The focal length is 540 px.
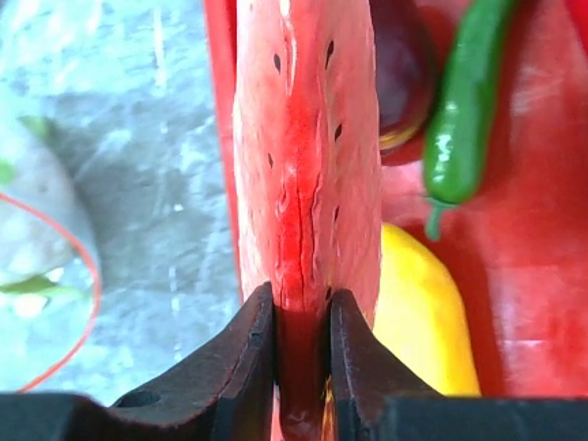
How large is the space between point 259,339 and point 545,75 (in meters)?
0.210

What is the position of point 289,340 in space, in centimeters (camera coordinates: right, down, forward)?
(-0.1, 2.8, 12.3)

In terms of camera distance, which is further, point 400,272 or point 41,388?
point 41,388

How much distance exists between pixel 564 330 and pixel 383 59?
0.508ft

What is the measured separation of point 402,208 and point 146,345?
9.09 inches

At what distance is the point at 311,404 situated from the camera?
0.417 ft

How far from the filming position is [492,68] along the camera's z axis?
0.777ft

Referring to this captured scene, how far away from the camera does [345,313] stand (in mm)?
118

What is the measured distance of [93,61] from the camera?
0.410m

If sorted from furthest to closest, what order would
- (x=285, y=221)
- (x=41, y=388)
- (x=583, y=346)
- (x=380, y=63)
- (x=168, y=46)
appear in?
(x=41, y=388)
(x=168, y=46)
(x=583, y=346)
(x=380, y=63)
(x=285, y=221)

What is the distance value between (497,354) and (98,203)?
30.9 centimetres

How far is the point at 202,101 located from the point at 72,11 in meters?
0.146

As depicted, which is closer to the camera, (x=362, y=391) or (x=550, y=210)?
(x=362, y=391)

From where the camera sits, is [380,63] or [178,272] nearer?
[380,63]

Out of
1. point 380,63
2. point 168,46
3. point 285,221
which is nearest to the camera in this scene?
point 285,221

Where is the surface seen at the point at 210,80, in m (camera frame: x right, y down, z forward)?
(-0.054, -0.091, 0.354)

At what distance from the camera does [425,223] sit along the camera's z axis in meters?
0.281

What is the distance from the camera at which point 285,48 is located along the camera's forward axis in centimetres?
10.0

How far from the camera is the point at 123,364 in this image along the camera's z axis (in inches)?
16.66

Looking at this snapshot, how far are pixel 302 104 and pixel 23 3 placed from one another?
1.428 ft

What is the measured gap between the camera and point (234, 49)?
250 millimetres

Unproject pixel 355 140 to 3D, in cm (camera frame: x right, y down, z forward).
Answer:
(1.5, -1.9, 12.5)

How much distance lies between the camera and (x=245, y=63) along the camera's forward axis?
11.3 centimetres
